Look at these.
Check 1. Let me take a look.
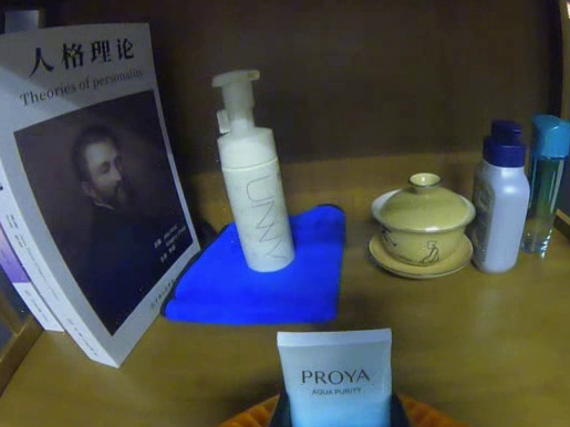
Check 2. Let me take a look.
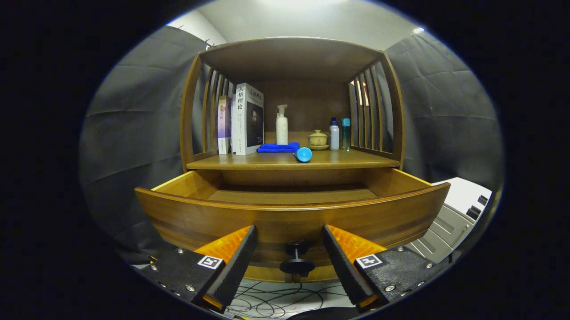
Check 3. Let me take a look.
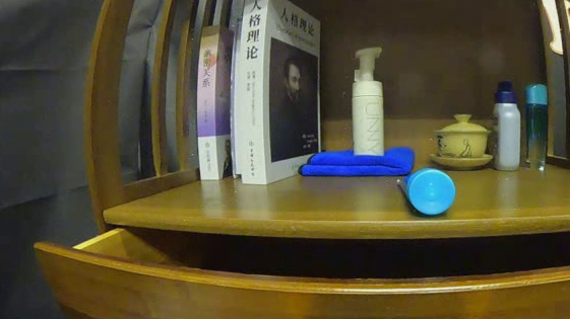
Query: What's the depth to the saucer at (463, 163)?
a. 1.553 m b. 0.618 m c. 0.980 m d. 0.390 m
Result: d. 0.390 m
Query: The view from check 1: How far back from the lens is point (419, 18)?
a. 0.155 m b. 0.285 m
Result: b. 0.285 m
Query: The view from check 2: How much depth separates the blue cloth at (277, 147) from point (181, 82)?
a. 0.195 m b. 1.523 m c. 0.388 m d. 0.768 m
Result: a. 0.195 m
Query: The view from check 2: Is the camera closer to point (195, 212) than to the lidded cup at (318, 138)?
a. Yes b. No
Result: a. Yes
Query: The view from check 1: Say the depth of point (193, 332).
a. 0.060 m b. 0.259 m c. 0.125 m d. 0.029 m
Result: b. 0.259 m
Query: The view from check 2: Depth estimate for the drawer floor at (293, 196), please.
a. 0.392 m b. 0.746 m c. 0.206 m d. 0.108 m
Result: a. 0.392 m
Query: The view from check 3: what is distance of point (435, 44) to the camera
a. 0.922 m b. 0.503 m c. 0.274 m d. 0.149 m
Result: b. 0.503 m
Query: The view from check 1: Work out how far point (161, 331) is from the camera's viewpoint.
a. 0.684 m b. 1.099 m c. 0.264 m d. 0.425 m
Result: c. 0.264 m
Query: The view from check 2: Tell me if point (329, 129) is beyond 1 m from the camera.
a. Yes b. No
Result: b. No
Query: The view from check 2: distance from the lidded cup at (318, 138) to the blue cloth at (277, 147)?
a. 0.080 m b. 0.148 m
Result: b. 0.148 m
